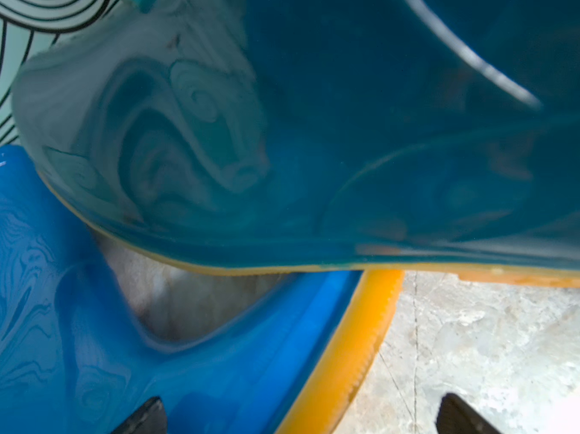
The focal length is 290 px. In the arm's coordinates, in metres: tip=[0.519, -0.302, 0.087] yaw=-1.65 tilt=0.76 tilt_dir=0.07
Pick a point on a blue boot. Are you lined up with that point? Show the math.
Blue boot: at (30, 311)
Spot straight below the gripper: (302, 403)
Error right in the image ≈ -0.153 m
Error up in the image ≈ 0.032 m
Image right, in the arm's axes = (cos(yaw), sin(yaw)) = (cos(-1.65), sin(-1.65)) = (-0.079, -0.997)
Image up, in the arm's axes = (-sin(yaw), cos(yaw)) = (0.997, -0.079)
Move = error right × image right + error up × image up = -0.153 × (-0.079, -0.997) + 0.032 × (0.997, -0.079) = (0.044, 0.150) m
Goal = tip + move = (0.519, -0.302) + (0.044, 0.150) = (0.563, -0.152) m
Distance to move = √(0.044² + 0.150²) = 0.156 m
Lined up (within 0.02 m)? 0.156 ≥ 0.02, so no
